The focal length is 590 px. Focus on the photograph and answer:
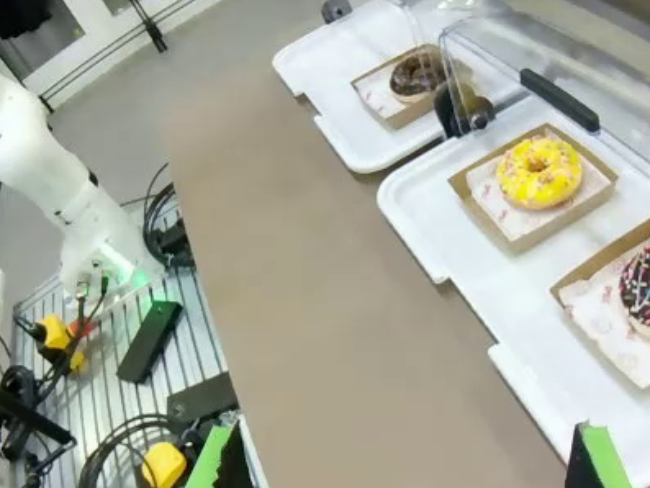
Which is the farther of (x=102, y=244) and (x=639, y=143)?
(x=102, y=244)

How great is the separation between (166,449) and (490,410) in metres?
0.463

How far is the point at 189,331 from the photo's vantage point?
0.935 m

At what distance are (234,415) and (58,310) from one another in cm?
53.9

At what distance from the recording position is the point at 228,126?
3.295ft

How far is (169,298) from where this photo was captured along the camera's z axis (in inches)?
39.59

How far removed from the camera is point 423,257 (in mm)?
604

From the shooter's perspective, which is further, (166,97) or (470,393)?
(166,97)

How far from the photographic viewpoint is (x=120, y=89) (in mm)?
3794

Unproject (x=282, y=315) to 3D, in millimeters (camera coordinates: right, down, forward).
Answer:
(-49, 80, 669)

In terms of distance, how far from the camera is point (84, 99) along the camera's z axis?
401.5cm

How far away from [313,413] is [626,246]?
1.124 ft

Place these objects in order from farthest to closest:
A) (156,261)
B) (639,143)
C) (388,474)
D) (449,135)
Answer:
(156,261) > (449,135) > (388,474) > (639,143)

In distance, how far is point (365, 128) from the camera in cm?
82.1

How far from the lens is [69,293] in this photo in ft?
3.422

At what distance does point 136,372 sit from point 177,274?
206mm

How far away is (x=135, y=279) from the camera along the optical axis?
105.4 centimetres

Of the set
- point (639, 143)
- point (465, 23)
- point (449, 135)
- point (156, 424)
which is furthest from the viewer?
point (156, 424)

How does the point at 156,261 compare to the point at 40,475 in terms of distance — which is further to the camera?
the point at 156,261

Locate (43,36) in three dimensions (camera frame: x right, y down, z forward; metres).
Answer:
(-2.071, -1.514, 3.834)

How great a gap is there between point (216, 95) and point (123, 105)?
8.939ft

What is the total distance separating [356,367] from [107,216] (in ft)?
2.160

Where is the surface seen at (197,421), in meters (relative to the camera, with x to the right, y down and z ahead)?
(-0.180, 0.243, 0.787)
